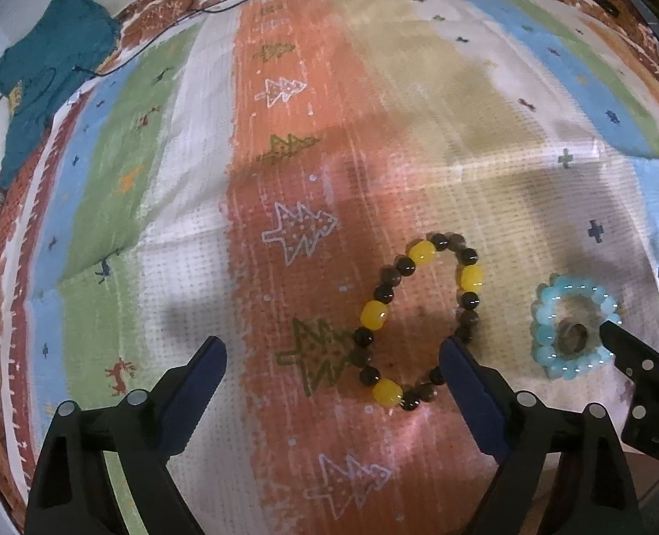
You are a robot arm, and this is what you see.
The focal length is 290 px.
In three-dimensional space, how far apart are pixel (532,264) and pixel (405,90)?
(A) 152 mm
(B) 85 mm
A

What depth would a depth sensor at the camera report for pixel (110,260)?
(A) 164 mm
(B) 79 mm
(C) 341 mm
A

Distance from pixel (351,370) to pixel (438,145)?
(A) 208 mm
(B) 142 mm
(C) 97 mm
(D) 66 mm
B

